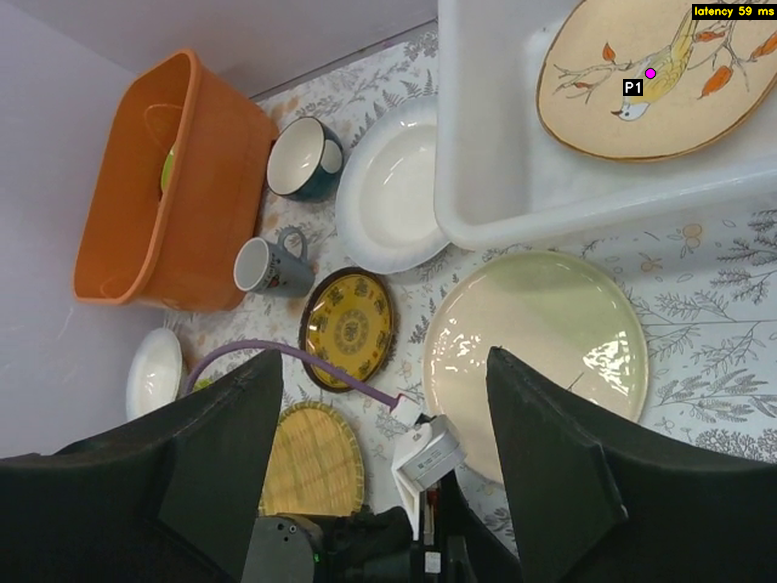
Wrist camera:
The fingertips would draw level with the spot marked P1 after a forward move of 32.9 cm.
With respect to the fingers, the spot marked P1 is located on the right.
